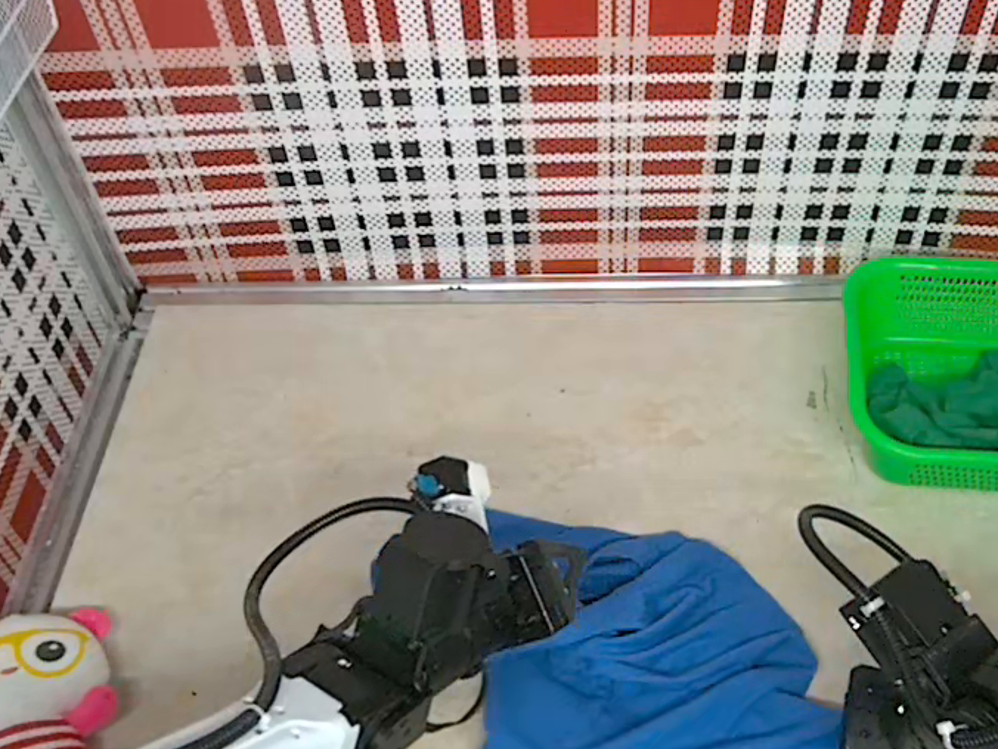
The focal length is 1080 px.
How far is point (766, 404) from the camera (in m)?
1.152
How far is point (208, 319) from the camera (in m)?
1.228
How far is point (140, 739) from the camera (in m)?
0.905
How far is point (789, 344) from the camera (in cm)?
119.3
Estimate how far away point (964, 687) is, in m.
0.621
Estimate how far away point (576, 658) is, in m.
0.905
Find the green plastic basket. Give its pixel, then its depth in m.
(901, 313), 1.145 m
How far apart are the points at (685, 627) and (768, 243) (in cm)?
52.2
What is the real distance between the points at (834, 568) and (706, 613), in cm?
26.8
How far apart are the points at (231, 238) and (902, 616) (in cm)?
88.5
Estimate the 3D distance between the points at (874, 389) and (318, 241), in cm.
64.5
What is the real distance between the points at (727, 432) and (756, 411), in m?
0.041
